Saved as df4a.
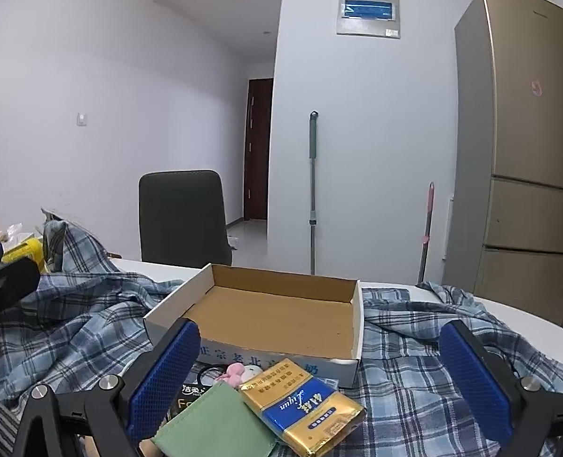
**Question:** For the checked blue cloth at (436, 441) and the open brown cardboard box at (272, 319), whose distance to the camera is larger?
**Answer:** open brown cardboard box

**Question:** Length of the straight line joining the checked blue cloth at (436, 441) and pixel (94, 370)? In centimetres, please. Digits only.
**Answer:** 35.5

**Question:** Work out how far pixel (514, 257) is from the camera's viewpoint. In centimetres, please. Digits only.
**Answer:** 79.7

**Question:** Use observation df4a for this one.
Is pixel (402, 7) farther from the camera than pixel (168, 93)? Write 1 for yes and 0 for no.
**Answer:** 0

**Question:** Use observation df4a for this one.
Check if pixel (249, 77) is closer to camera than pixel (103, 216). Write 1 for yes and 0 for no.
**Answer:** 0

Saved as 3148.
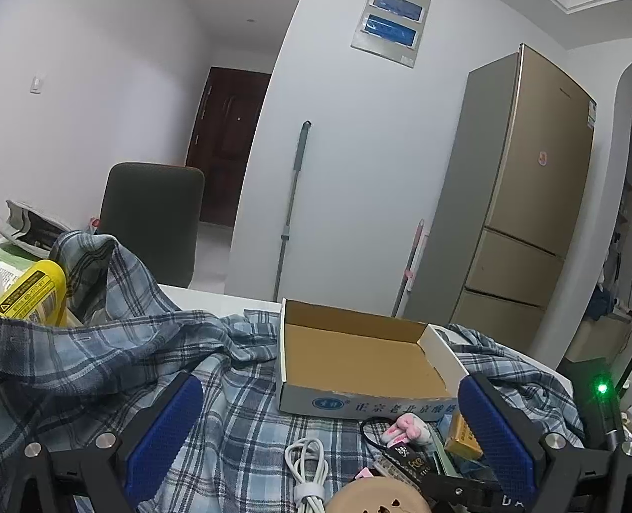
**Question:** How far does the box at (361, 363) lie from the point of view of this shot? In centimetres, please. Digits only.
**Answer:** 39.6

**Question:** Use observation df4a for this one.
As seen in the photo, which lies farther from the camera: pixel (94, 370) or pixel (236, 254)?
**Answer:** pixel (236, 254)

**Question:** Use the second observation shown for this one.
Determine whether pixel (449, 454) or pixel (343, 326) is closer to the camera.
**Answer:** pixel (449, 454)

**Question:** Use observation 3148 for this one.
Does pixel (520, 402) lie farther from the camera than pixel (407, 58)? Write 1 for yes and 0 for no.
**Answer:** 0

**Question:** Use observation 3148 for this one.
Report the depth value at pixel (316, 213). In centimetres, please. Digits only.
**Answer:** 147.0

